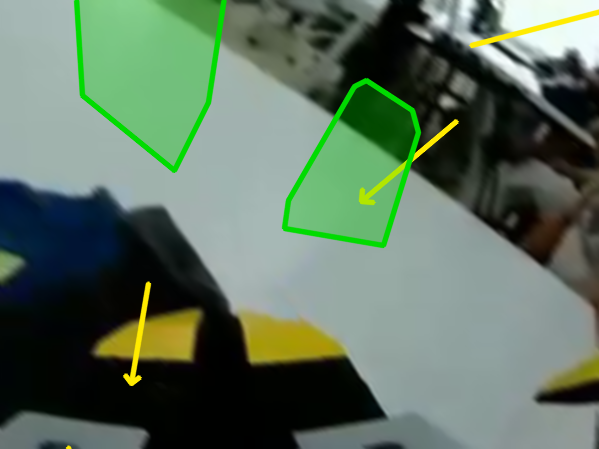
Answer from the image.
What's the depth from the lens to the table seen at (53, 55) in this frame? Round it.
Roughly 36 cm
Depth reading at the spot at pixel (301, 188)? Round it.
Roughly 37 cm
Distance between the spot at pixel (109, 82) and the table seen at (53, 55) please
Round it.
Roughly 7 cm
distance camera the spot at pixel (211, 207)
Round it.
Roughly 30 cm
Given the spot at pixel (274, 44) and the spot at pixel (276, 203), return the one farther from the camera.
The spot at pixel (274, 44)
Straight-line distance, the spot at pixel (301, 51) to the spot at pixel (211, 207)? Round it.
Roughly 285 cm
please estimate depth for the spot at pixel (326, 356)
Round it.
Roughly 10 cm
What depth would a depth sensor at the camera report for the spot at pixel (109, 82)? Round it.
Roughly 36 cm
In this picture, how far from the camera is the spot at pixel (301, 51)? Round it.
Roughly 290 cm
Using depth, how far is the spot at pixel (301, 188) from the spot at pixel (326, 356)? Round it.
Roughly 28 cm
